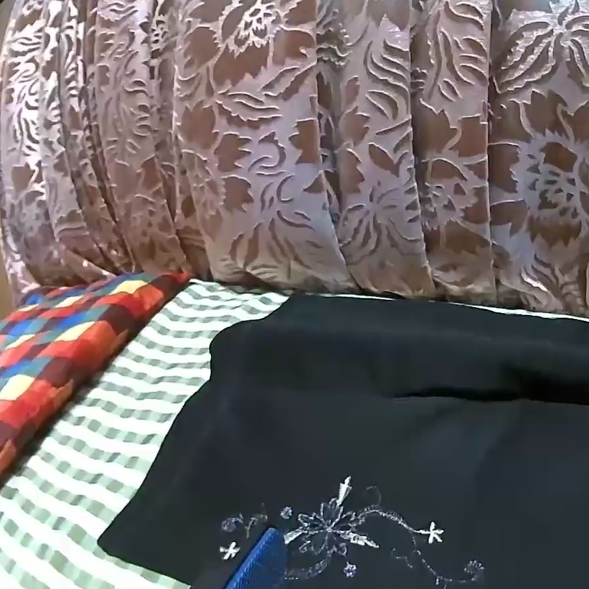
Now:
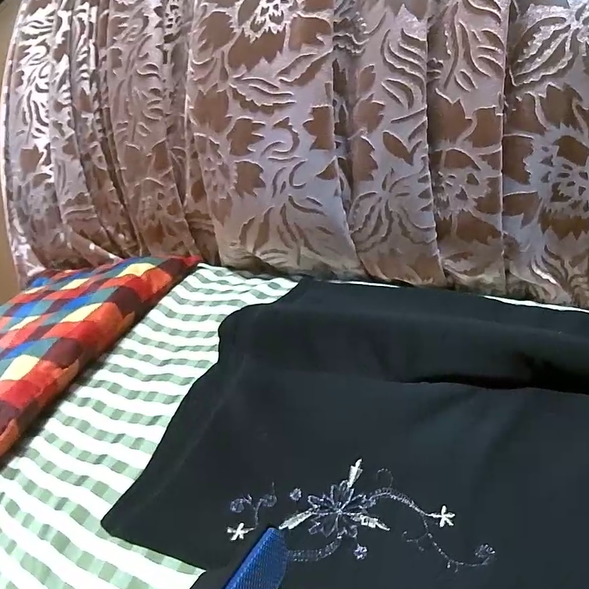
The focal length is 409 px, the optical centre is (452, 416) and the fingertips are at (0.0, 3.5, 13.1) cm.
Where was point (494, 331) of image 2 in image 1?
[484, 342]
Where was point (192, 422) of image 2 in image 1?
[185, 440]
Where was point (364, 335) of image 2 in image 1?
[354, 349]
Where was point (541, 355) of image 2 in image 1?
[532, 366]
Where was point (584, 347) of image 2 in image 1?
[576, 355]
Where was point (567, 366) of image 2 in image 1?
[559, 376]
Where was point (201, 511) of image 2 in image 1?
[194, 530]
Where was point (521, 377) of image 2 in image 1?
[512, 389]
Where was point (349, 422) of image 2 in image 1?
[339, 438]
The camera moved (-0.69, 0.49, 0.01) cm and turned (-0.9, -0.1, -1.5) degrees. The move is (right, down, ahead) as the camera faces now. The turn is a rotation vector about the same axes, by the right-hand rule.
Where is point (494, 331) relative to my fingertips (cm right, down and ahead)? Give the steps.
Same point in image 1: (484, 342)
Lens distortion: small
With the camera's turn undone = (484, 342) rotated by (0.9, 0.1, 1.5) degrees = (487, 336)
Shift in x = 487 - 494 = -7 px, too small to triangulate
Estimated depth ≈ 28.9 cm
Right of the camera = (x - centre x) * depth / focal length = (494 - 452) * 28.9 / 409 = 3.0 cm
Down from the camera = (y - centre y) * depth / focal length = (331 - 416) * 28.9 / 409 = -6.0 cm
From the fingertips = (right, down, depth) - fingertips = (3.0, -6.0, 28.9) - (0.0, 3.5, 13.1) = (3.0, -9.5, 15.8) cm
Between the fingers? no
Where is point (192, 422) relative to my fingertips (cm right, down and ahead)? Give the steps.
Same point in image 1: (185, 440)
Lens distortion: too large to triangulate
Estimated depth ≈ 24.7 cm
Right of the camera ≈ -18.4 cm
Down from the camera ≈ 0.4 cm
From the fingertips = (right, down, depth) - fingertips = (-18.4, 0.4, 24.7) - (0.0, 3.5, 13.1) = (-18.4, -3.1, 11.6) cm
Between the fingers? no
